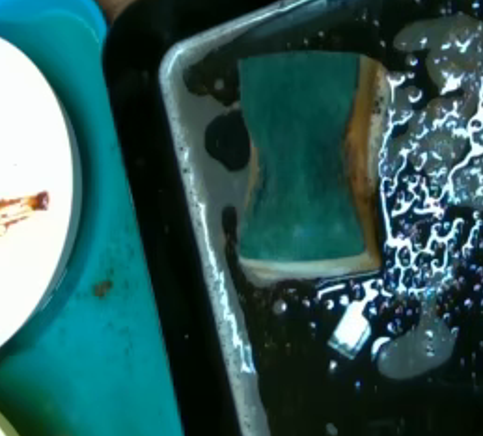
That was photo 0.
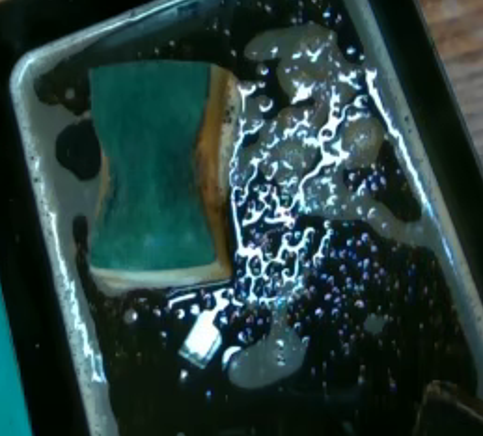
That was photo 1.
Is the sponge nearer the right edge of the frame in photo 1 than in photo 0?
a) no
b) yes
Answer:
a) no
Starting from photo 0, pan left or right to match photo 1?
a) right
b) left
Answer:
a) right
